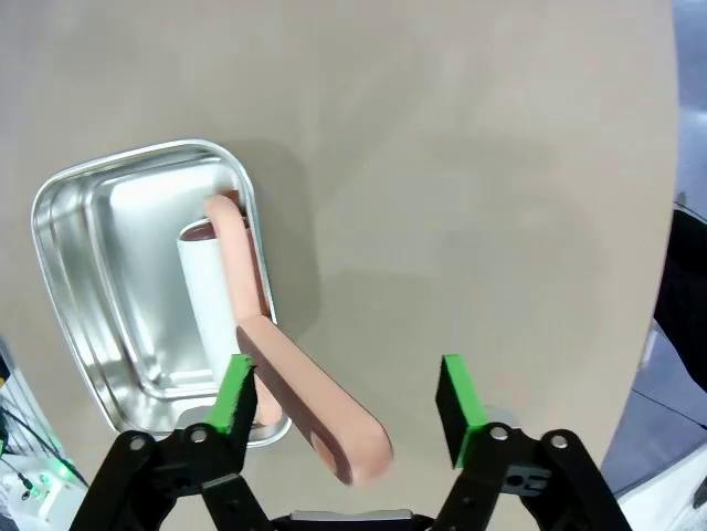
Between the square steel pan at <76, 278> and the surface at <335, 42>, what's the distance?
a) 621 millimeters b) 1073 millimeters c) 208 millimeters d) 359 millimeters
c
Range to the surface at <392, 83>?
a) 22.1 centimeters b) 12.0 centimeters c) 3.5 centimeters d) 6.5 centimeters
a
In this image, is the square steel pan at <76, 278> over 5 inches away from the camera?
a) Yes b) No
a
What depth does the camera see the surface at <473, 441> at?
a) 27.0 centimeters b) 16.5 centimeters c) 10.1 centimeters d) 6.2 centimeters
c
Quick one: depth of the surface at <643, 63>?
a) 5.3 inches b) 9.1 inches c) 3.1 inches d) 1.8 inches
b
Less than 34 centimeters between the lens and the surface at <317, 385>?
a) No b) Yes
b
